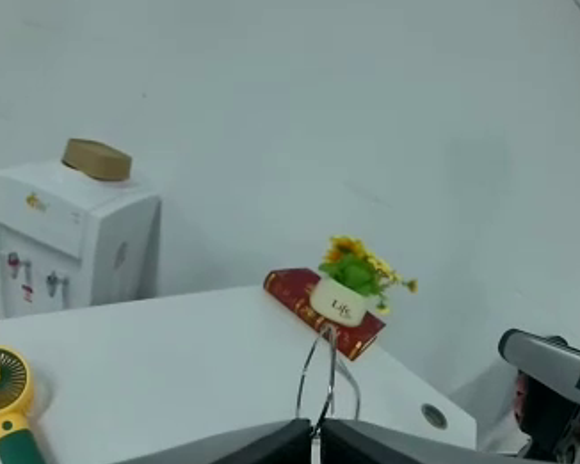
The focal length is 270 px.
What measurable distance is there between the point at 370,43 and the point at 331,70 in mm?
136

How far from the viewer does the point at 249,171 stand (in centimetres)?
75.4

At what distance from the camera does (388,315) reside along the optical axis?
34.00 inches

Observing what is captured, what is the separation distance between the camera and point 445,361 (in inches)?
36.34

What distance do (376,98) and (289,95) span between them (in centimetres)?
23.5

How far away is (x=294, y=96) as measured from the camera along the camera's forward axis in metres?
0.709

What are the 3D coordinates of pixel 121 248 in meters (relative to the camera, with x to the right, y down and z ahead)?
(-0.411, 0.027, 0.612)

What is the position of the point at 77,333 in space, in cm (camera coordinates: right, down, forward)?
(-29.1, 12.3, 29.9)

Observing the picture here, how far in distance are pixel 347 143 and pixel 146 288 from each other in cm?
76.7

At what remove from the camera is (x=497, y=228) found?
0.784 m

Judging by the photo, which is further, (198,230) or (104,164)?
(198,230)

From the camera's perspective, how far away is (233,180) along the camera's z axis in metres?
0.759

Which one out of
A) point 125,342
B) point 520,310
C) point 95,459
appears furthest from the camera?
point 520,310

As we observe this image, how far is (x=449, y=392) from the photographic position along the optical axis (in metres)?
0.971

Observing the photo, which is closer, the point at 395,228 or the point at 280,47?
the point at 280,47

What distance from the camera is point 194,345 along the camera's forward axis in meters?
0.381

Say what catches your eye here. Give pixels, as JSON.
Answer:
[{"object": "wire-framed glasses", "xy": [324, 367]}]

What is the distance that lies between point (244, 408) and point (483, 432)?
66.95 inches
